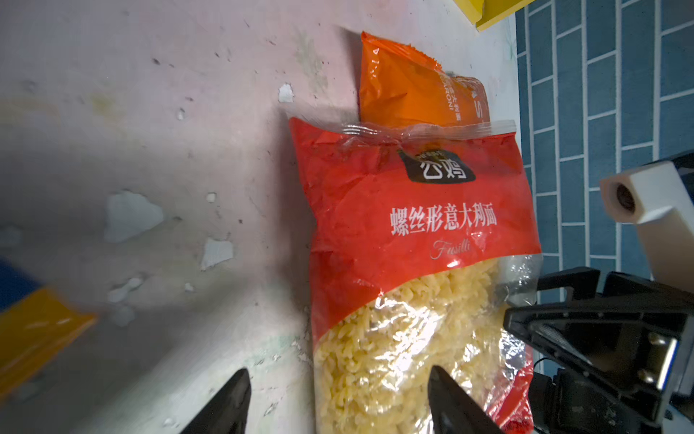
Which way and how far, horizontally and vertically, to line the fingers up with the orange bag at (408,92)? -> Shift 5.4 centimetres to the right and 9.6 centimetres up.
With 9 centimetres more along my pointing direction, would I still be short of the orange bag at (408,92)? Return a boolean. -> True
